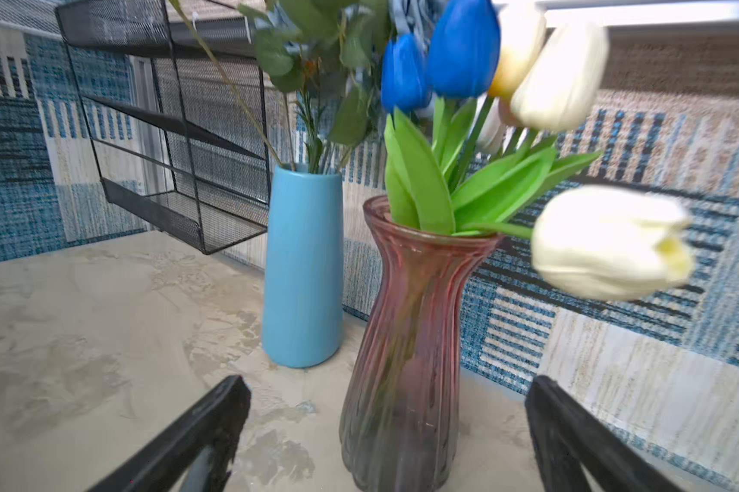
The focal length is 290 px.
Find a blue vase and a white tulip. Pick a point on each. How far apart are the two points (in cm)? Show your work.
Blue vase: at (304, 252), depth ≈ 30.2 cm
White tulip: at (609, 248), depth ≈ 8.5 cm
Difference across the image ≈ 15.2 cm
Depth difference = 30.2 − 8.5 = 21.7 cm
Straight-line distance = √(difference across the image² + depth difference²) = √(15.2² + 21.7²) = 26.5 cm
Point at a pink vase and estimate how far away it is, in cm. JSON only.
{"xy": [399, 415], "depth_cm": 22.0}
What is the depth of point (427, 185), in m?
0.144
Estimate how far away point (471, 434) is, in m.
0.299
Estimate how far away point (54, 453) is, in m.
0.238
